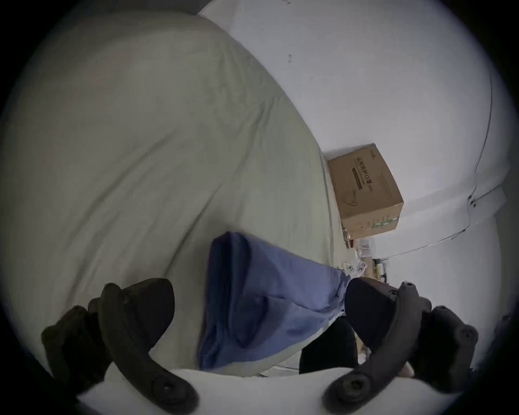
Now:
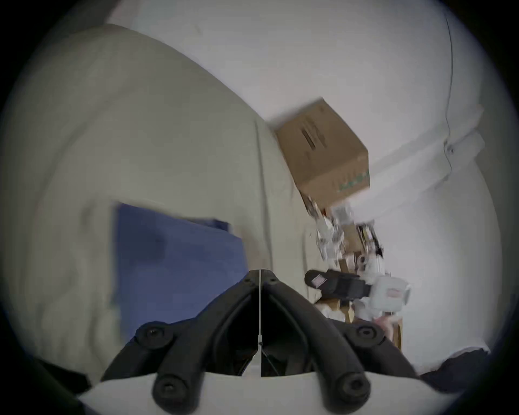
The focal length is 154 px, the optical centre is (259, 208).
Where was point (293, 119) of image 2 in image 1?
[346, 157]
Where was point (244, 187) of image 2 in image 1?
[321, 220]
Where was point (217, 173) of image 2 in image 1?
[312, 209]
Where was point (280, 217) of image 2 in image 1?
[333, 244]
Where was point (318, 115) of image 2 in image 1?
[369, 159]
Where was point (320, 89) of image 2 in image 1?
[374, 135]
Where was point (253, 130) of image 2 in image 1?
[319, 166]
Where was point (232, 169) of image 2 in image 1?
[316, 206]
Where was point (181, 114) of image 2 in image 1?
[292, 156]
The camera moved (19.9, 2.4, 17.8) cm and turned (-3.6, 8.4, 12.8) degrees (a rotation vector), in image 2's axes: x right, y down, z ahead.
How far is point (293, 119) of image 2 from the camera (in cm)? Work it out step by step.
Same point in image 1: (346, 157)
Lens distortion: too large to triangulate
Estimated depth ≈ 99.2 cm
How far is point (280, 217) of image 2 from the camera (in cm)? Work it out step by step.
Same point in image 1: (333, 244)
Lens distortion: too large to triangulate
Estimated depth ≈ 52.5 cm
